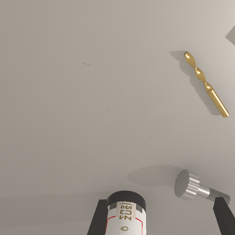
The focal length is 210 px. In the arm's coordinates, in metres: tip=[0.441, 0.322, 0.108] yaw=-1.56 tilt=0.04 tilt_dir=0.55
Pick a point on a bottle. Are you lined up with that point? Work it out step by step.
Bottle: at (125, 224)
Spot straight below the gripper: (154, 128)
Gap right in the picture: about -0.029 m
Gap up in the picture: about -0.082 m
Picture right, in the arm's axes = (cos(yaw), sin(yaw)) = (cos(-1.56), sin(-1.56)) = (0.011, -1.000)
Picture up, in the arm's axes = (-sin(yaw), cos(yaw)) = (1.000, 0.011)
Move = gap right * picture right + gap up * picture up = -0.029 * (0.011, -1.000) + (-0.082) * (1.000, 0.011) = (-0.082, 0.028) m
New position = tip + move = (0.441, 0.322) + (-0.082, 0.028) = (0.359, 0.350) m
Length of the move = sqrt((-0.082)^2 + 0.028^2) = 0.087 m
Lined up (within 0.02 m)? 0.087 >= 0.02, so no
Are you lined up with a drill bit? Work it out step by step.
Drill bit: at (207, 85)
Spot straight below the gripper: (154, 128)
Gap right in the picture: about 0.042 m
Gap up in the picture: about 0.044 m
Picture right, in the arm's axes = (cos(yaw), sin(yaw)) = (cos(-1.56), sin(-1.56)) = (0.011, -1.000)
Picture up, in the arm's axes = (-sin(yaw), cos(yaw)) = (1.000, 0.011)
Move = gap right * picture right + gap up * picture up = 0.042 * (0.011, -1.000) + 0.044 * (1.000, 0.011) = (0.044, -0.042) m
New position = tip + move = (0.441, 0.322) + (0.044, -0.042) = (0.485, 0.280) m
Length of the move = sqrt(0.044^2 + (-0.042)^2) = 0.061 m
Lined up (within 0.02 m)? 0.061 >= 0.02, so no
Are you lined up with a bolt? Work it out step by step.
Bolt: at (191, 186)
Spot straight below the gripper: (154, 128)
Gap right in the picture: about 0.034 m
Gap up in the picture: about -0.049 m
Picture right, in the arm's axes = (cos(yaw), sin(yaw)) = (cos(-1.56), sin(-1.56)) = (0.011, -1.000)
Picture up, in the arm's axes = (-sin(yaw), cos(yaw)) = (1.000, 0.011)
Move = gap right * picture right + gap up * picture up = 0.034 * (0.011, -1.000) + (-0.049) * (1.000, 0.011) = (-0.049, -0.035) m
New position = tip + move = (0.441, 0.322) + (-0.049, -0.035) = (0.392, 0.287) m
Length of the move = sqrt((-0.049)^2 + (-0.035)^2) = 0.060 m
Lined up (within 0.02 m)? 0.060 >= 0.02, so no
